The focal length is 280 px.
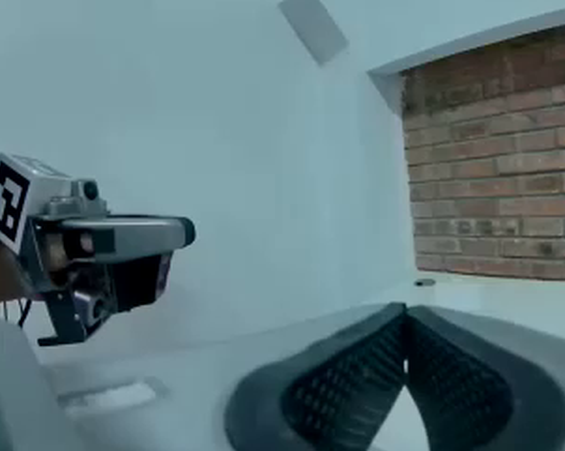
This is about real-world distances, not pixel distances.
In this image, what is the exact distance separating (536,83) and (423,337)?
79.8cm

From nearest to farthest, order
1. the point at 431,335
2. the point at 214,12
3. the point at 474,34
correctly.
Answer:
the point at 431,335, the point at 474,34, the point at 214,12

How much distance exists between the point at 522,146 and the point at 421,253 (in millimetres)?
480

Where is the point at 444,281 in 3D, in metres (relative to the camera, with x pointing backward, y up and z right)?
(-0.755, -0.187, 0.464)

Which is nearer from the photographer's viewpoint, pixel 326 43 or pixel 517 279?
pixel 517 279

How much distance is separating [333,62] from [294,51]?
0.421 feet

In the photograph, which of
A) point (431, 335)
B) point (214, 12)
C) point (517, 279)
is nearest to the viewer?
point (431, 335)

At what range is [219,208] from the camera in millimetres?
748

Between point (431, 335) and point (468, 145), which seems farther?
point (468, 145)

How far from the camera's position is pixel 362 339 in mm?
86

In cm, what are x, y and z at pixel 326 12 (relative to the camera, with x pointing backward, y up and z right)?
(-68.0, 60.7, 8.1)

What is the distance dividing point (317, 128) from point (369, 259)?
430 mm

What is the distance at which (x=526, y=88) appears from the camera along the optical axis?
48.6 cm

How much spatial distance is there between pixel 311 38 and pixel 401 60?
0.302m

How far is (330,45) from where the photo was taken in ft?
2.530

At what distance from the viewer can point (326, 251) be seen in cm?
88.2

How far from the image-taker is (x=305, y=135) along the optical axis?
830 mm

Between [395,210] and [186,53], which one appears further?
[395,210]

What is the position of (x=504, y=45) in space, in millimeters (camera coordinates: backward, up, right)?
(-504, 493, 573)

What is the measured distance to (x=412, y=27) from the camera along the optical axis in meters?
0.598

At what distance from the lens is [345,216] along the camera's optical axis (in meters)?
0.855

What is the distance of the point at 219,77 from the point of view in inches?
28.17

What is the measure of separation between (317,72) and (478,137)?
55.0cm
